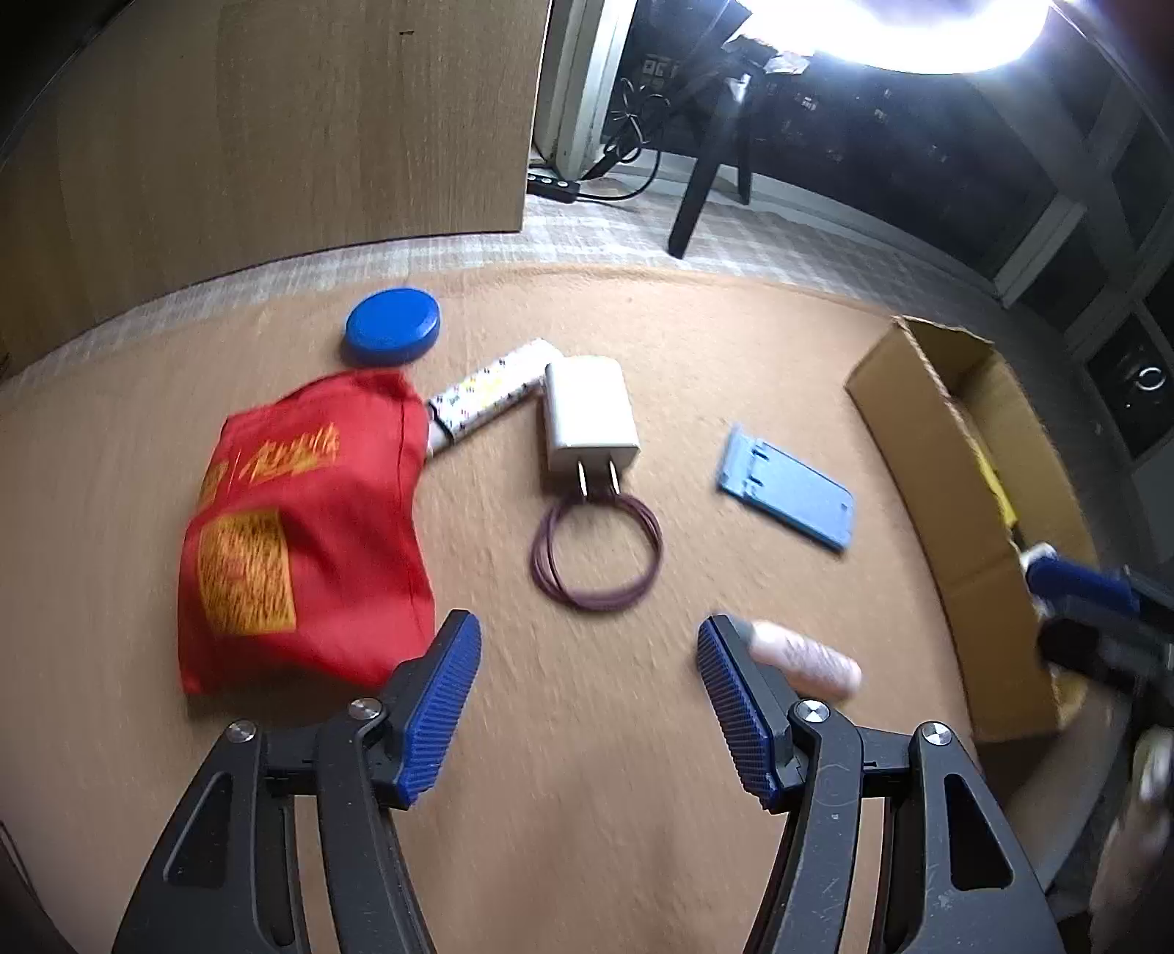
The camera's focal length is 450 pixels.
Prompt: open gripper how much for the white charger at (593, 439)? Reply in plain English.
Response: The estimated width of the white charger at (593, 439) is 35mm.

Prompt: Can you measure the red pouch at (299, 564) to the white charger at (593, 439)? Reply in plain English.
Response: Straight-line distance, the red pouch at (299, 564) to the white charger at (593, 439): 114mm.

Prompt: What's the distance from my viewpoint to the red pouch? Reply in plain English.
Response: Judging by eye, the red pouch is 112mm from the camera.

